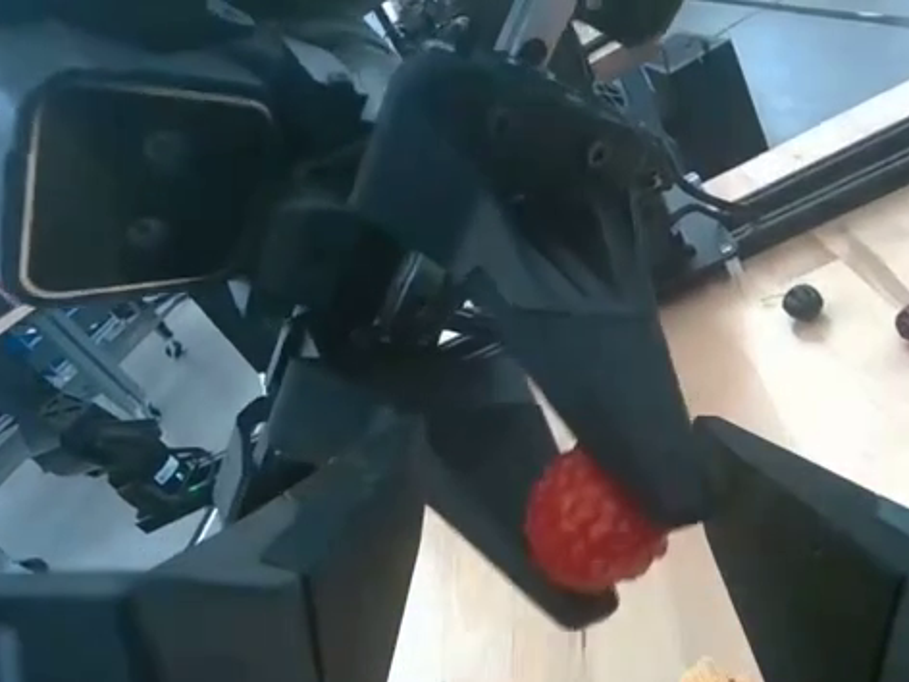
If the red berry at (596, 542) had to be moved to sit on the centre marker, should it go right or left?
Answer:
left
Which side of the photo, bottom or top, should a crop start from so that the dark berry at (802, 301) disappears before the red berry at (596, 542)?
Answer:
top
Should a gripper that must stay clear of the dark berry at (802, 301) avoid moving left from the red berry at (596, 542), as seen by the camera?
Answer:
no
